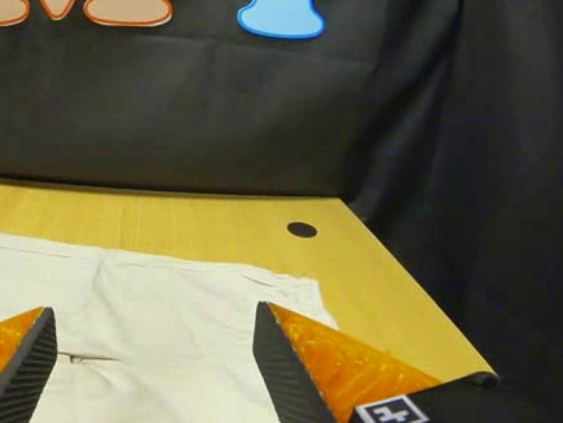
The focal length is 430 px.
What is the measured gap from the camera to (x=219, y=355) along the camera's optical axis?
421mm

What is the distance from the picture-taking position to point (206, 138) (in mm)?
717

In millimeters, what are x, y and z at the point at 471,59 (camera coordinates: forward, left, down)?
(818, -450, -343)

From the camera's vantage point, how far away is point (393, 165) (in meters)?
0.915

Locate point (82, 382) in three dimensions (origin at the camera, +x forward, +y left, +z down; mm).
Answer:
(338, 169, 193)

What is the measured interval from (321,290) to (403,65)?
54.9 centimetres

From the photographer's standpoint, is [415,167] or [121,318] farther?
[415,167]

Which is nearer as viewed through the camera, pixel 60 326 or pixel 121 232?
pixel 60 326

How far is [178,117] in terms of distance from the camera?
680 millimetres

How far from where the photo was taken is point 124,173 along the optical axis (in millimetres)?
705

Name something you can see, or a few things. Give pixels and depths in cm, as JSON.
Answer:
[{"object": "table", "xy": [154, 215], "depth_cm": 66.2}, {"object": "trousers", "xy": [129, 385], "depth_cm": 35.2}]

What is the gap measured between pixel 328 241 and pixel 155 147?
34.8cm

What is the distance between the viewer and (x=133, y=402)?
1.100 feet

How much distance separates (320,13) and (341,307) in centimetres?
55.9

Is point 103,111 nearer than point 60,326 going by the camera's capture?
No

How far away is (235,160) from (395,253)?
50.7cm

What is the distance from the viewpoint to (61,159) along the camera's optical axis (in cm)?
65.3

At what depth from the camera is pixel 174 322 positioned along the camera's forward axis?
0.451 metres
